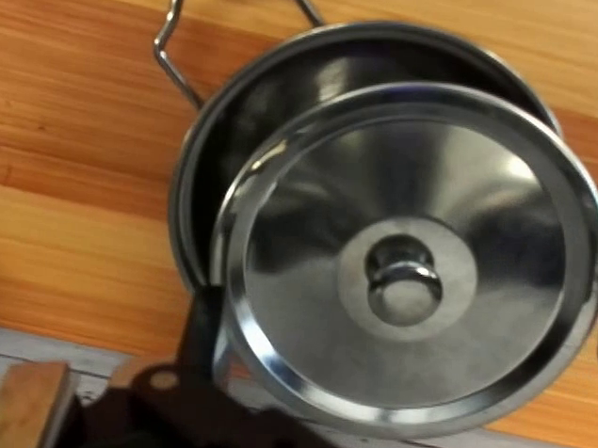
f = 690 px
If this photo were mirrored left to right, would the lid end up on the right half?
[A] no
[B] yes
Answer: A
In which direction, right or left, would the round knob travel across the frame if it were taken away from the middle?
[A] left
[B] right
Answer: B
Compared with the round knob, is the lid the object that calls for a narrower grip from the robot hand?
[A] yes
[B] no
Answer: B
